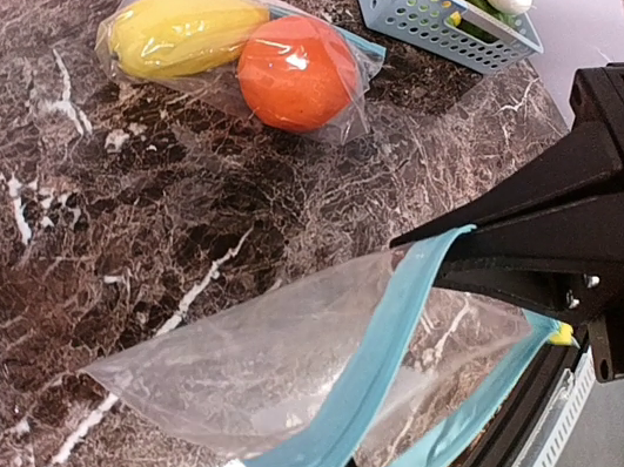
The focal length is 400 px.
1. distance camera point 440,356
Give it in millimeters. Answer in a sentence.
I'd say 288 millimetres.
2. How much extra distance from the camera does point 517,8 have compared with point 200,316 (millimeters)? Tell me briefly.
122 millimetres farther.
3. Give the depth of point 415,79 relative to the camera. Give it in millimeters. Answer in a sentence.
It's roughly 364 millimetres from the lens.
4. Which one is closer to the lens, point 424,136 or point 586,279, in this image? Answer in a sentence.
Point 586,279 is closer.
5. So how far away from us is point 35,422 in this picture (millimeters)? Answer in a sentence.
It's about 154 millimetres away.
